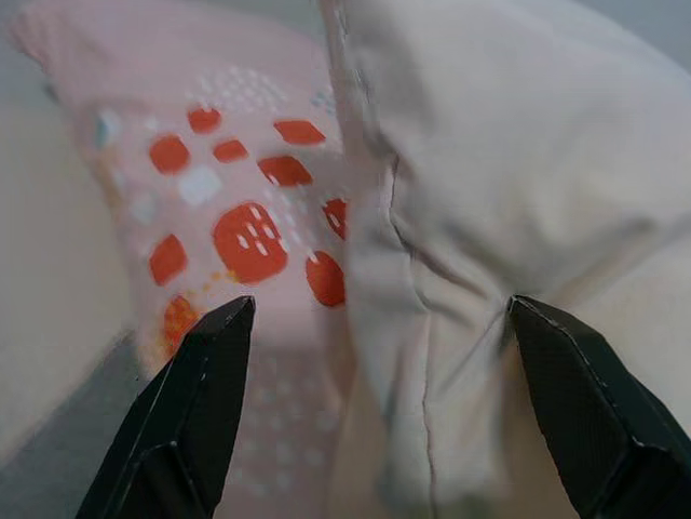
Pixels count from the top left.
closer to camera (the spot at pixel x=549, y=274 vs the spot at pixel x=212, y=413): the spot at pixel x=212, y=413
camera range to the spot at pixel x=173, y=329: 20.5 cm
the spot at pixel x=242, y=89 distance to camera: 31.1 cm
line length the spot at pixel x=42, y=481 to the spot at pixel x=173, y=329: 14.5 cm
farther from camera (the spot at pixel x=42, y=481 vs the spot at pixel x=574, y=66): the spot at pixel x=42, y=481
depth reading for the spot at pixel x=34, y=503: 24.7 cm
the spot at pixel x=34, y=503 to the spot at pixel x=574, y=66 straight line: 32.8 cm
